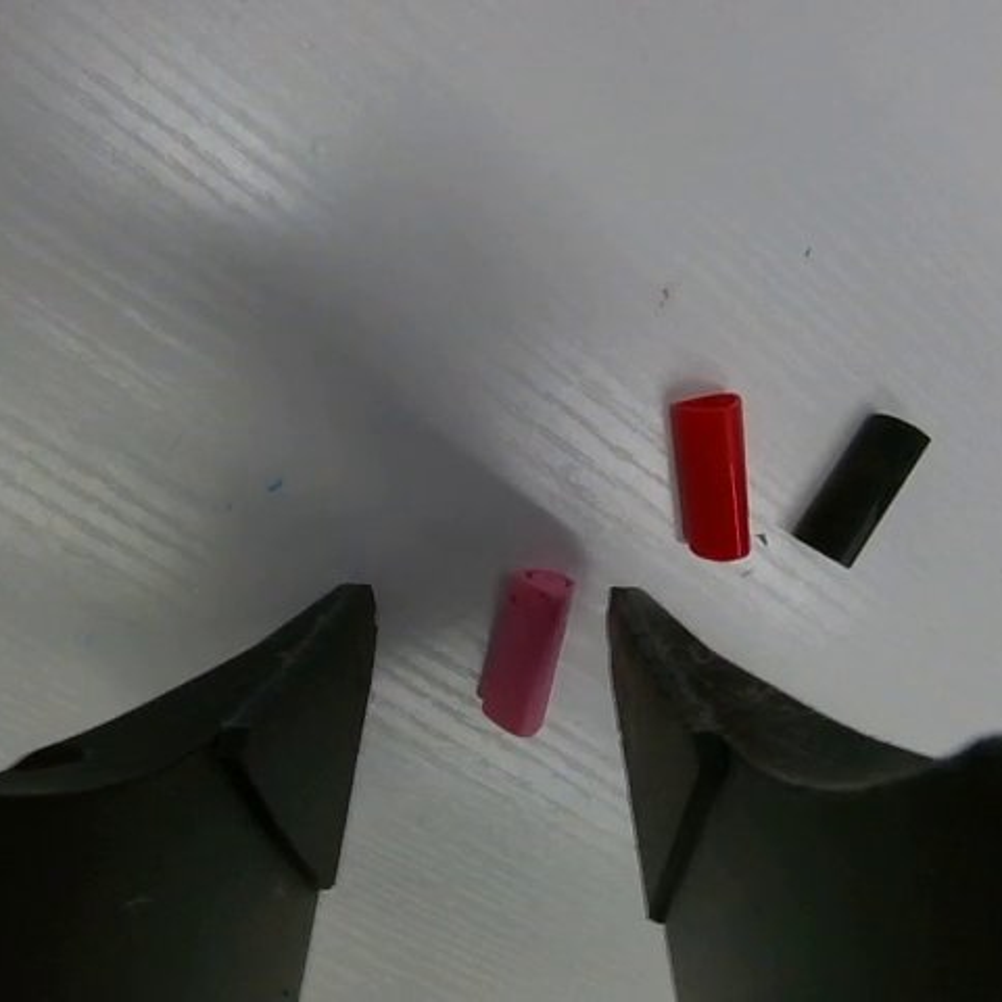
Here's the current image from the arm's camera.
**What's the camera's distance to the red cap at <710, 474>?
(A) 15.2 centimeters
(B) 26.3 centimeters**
A

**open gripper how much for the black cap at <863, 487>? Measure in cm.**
1.3 centimeters

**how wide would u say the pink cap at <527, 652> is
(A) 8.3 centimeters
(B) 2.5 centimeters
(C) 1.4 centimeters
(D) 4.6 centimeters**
C

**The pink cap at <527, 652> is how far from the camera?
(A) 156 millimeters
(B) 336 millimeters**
A

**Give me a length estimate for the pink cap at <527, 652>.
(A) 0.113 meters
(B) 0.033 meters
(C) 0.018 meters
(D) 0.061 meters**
B

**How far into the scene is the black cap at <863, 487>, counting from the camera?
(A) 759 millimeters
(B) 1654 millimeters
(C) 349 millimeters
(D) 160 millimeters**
D

